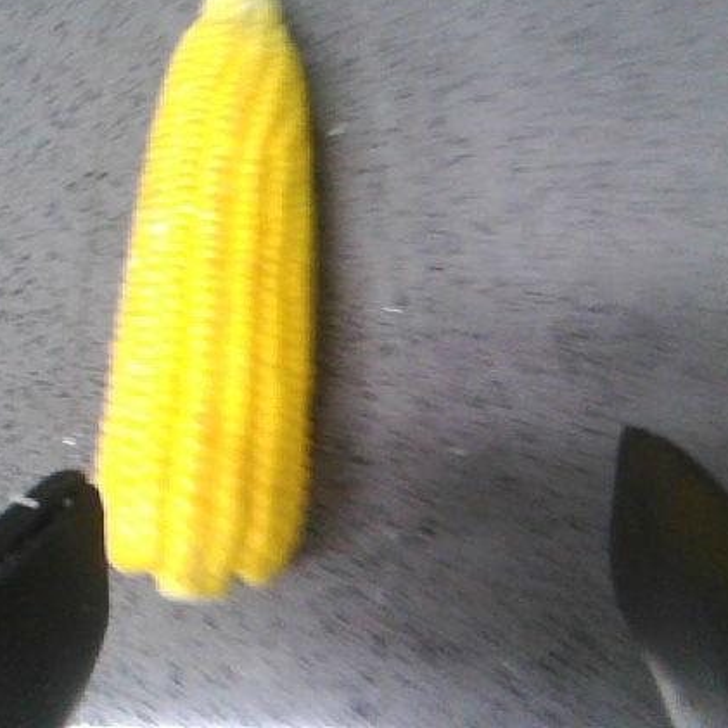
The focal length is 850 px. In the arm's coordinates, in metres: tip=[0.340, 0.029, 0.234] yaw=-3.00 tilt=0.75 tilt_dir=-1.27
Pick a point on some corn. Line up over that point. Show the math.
Corn: at (204, 433)
Spot straight below the gripper: (435, 578)
Offset right in the image ≈ -0.048 m
Offset up in the image ≈ 0.031 m
Image right, in the arm's axes = (cos(yaw), sin(yaw)) = (cos(-3.00), sin(-3.00)) = (-0.990, -0.141)
Image up, in the arm's axes = (-sin(yaw), cos(yaw)) = (0.141, -0.990)
Move = offset right × image right + offset up × image up = -0.048 × (-0.990, -0.141) + 0.031 × (0.141, -0.990) = (0.052, -0.024) m
Target = tip + move = (0.340, 0.029) + (0.052, -0.024) = (0.392, 0.005) m
Distance to move = √(0.052² + (-0.024)²) = 0.057 m
Lined up to begin with (within 0.02 m)? 0.057 ≥ 0.02, so no
